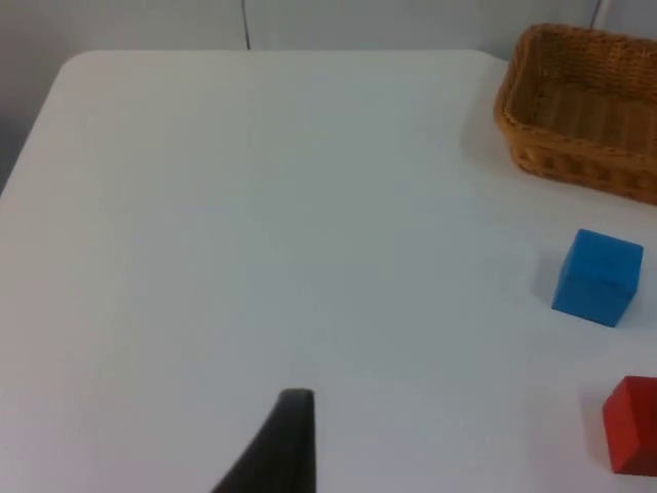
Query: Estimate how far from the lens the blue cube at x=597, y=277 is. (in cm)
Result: 46.5 centimetres
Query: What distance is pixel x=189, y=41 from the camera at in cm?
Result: 72.3 centimetres
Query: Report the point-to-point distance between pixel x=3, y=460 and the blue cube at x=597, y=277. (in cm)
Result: 43.5 centimetres
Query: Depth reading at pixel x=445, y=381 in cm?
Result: 46.5 centimetres
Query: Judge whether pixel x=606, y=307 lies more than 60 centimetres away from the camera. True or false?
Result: false
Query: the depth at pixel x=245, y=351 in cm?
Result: 48.2 centimetres
